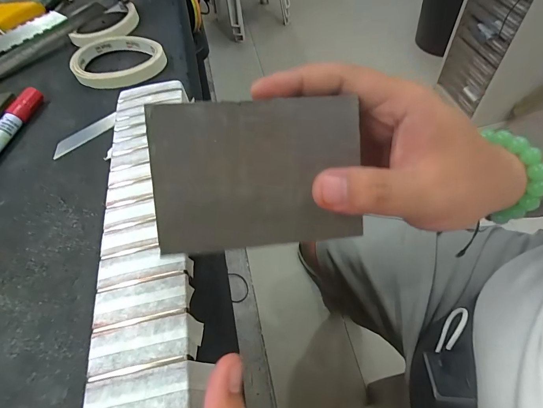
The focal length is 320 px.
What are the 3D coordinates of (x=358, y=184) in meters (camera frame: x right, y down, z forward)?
(0.039, -0.009, 0.142)

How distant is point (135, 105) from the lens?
266 millimetres

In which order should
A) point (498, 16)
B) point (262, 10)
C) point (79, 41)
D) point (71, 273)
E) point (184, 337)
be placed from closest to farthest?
point (184, 337)
point (71, 273)
point (79, 41)
point (498, 16)
point (262, 10)

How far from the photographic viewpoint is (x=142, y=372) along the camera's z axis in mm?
150

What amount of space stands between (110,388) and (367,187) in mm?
151

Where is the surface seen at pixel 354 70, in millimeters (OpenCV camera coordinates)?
(41, -65, 154)

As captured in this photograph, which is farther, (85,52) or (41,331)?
(85,52)

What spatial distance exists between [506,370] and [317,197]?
225 millimetres

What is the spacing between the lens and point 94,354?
0.158 meters

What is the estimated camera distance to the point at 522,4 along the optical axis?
964 mm

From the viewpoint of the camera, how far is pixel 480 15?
1015 millimetres

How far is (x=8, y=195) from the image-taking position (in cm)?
26.1

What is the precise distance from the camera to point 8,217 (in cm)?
24.9

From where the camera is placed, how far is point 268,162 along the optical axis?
15.0 centimetres

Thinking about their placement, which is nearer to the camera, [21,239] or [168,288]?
[168,288]

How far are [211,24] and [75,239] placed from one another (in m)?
1.939

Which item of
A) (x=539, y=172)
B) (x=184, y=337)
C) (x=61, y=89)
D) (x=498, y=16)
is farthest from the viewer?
(x=498, y=16)

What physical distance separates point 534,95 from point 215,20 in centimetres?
162.8

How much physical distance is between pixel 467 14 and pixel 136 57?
1.110 m

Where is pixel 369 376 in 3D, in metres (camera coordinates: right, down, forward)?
(0.233, 0.412, 0.754)

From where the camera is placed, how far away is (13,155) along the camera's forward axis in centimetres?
28.6

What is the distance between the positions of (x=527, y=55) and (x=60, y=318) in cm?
135.3

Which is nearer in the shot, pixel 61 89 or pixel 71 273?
pixel 71 273
